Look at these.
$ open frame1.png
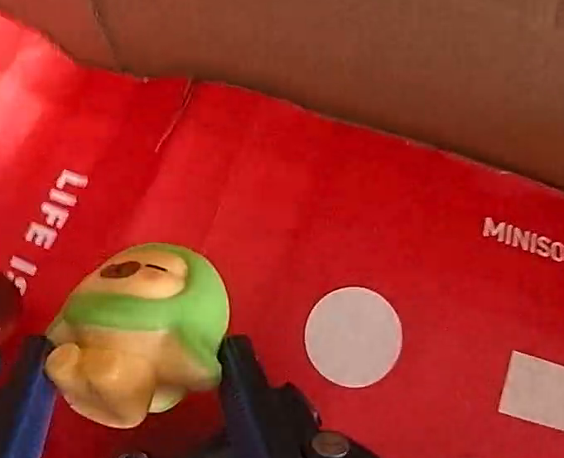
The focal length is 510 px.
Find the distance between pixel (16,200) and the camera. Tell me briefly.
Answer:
Pixel (16,200) is at a depth of 179 millimetres.
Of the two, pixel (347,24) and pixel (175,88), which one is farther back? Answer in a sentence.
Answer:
From the camera's viewpoint, the farther of pixel (347,24) and pixel (175,88) is pixel (175,88).
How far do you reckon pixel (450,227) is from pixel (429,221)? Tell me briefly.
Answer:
From pixel (450,227) to pixel (429,221) it is 8 millimetres.
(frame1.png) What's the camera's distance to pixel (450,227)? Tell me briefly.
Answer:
The distance from the camera to pixel (450,227) is 173 millimetres.
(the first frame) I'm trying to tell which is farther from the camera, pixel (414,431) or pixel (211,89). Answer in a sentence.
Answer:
Checking pixel (414,431) against pixel (211,89), the farther from the camera turns out to be pixel (211,89).
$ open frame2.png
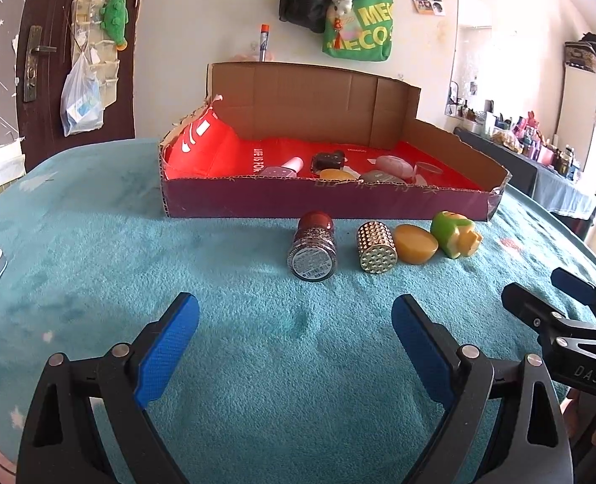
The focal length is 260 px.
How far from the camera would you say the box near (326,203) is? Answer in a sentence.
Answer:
Relative to the camera, the box near (326,203) sits at a depth of 207 millimetres.
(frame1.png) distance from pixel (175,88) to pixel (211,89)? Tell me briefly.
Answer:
The Euclidean distance from pixel (175,88) to pixel (211,89) measures 16 millimetres.
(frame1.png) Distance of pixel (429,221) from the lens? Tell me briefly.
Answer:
The camera's distance to pixel (429,221) comes out to 174 millimetres.
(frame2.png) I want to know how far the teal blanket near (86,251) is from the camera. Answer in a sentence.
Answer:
The scene depth at the teal blanket near (86,251) is 147 millimetres.
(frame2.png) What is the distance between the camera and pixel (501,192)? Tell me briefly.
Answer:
Judging by eye, pixel (501,192) is 225 millimetres from the camera.
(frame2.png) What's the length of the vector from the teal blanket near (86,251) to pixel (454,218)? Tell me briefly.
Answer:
The teal blanket near (86,251) and pixel (454,218) are 291 millimetres apart.
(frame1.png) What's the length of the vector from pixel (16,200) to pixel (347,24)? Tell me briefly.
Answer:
The Euclidean distance from pixel (16,200) to pixel (347,24) measures 140 millimetres.
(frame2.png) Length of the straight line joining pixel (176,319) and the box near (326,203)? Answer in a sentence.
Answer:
The real-world distance between pixel (176,319) and the box near (326,203) is approximately 150 millimetres.
